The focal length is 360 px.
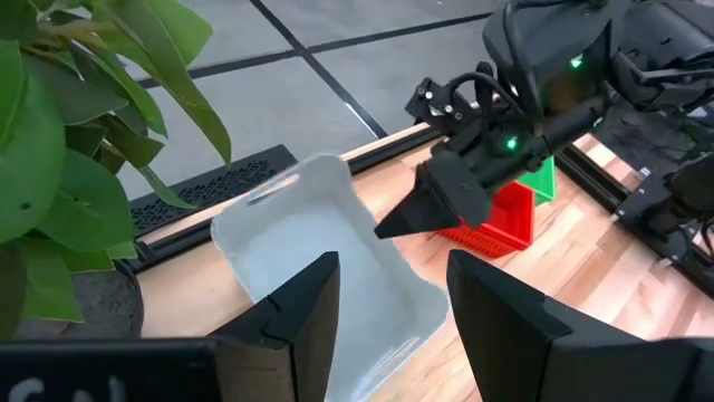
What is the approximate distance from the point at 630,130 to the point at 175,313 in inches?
120.46

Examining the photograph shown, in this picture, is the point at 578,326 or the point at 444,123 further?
the point at 444,123

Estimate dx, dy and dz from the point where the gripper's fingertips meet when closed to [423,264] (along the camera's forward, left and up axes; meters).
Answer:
(0.397, -0.078, -0.064)

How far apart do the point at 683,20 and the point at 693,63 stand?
0.032 m

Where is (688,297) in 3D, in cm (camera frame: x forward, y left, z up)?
(61.3, -56.3, -15.8)

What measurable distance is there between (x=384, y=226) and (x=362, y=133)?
1.615 metres

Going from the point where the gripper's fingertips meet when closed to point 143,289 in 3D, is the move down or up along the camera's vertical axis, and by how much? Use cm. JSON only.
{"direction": "down", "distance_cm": 7.4}

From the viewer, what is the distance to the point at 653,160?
7.738 ft

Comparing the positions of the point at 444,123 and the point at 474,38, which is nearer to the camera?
the point at 444,123

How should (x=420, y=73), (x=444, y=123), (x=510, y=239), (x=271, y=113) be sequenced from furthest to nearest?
(x=420, y=73)
(x=271, y=113)
(x=510, y=239)
(x=444, y=123)

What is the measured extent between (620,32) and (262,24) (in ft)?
7.876

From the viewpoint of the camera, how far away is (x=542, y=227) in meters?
0.622

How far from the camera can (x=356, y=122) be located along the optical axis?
6.272 feet

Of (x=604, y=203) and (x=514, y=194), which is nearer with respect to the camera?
(x=514, y=194)

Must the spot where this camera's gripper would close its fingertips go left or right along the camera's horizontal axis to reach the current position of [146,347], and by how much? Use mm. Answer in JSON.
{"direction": "left", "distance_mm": 31}

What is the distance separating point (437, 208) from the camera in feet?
0.931

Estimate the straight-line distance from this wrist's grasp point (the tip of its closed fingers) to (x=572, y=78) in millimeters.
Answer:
197

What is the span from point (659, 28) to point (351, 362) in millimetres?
390

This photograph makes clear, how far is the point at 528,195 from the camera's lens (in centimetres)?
55.7

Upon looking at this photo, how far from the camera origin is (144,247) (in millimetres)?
406

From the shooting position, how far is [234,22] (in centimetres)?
216.9

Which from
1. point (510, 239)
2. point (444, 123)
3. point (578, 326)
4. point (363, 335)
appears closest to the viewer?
point (578, 326)

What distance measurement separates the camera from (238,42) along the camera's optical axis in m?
2.059

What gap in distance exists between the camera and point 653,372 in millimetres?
39

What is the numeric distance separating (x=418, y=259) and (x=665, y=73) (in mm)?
344

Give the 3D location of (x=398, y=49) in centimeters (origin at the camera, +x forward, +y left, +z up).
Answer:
(250.8, -26.8, 108.1)

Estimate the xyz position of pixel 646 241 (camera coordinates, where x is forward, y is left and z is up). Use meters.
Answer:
(0.658, -0.527, -0.068)
